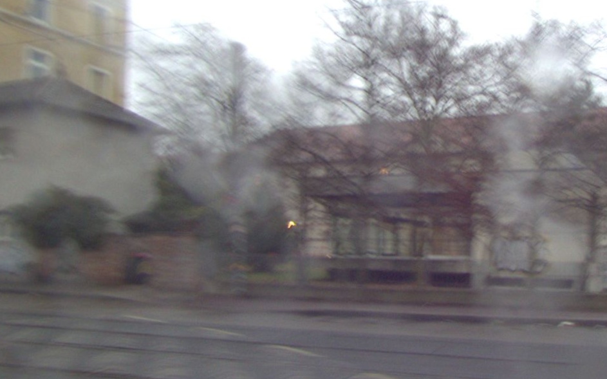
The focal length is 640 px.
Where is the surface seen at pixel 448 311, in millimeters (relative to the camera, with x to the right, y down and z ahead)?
(3542, 2864, 15127)

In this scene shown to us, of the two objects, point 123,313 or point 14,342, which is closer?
point 14,342

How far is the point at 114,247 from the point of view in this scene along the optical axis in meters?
23.2

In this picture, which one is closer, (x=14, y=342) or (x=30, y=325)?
(x=14, y=342)

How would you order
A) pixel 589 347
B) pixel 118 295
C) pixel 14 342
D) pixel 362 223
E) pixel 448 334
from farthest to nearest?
pixel 362 223 > pixel 118 295 > pixel 448 334 > pixel 14 342 > pixel 589 347

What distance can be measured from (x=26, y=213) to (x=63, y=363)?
58.6ft

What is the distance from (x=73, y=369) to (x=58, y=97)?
20355 mm

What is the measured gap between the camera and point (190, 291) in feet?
69.3

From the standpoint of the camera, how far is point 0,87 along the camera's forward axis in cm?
3049

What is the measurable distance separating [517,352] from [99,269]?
1768 centimetres

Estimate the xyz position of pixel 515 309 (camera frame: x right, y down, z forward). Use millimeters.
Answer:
(5380, 2926, 15457)

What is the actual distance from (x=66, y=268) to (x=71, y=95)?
6895 mm

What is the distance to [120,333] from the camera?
11.3 meters

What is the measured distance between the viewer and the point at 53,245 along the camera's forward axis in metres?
25.0

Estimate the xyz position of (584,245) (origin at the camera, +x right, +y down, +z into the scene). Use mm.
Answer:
(11557, 2172, 24859)

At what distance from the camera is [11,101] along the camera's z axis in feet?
85.1

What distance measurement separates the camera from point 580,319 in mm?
14273

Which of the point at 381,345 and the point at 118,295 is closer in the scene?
the point at 381,345

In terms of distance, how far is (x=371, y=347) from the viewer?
9899mm

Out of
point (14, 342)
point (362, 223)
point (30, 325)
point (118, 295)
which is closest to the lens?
point (14, 342)

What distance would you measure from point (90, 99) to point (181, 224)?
25.0 ft

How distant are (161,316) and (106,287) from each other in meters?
8.39

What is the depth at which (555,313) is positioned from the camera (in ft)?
49.0
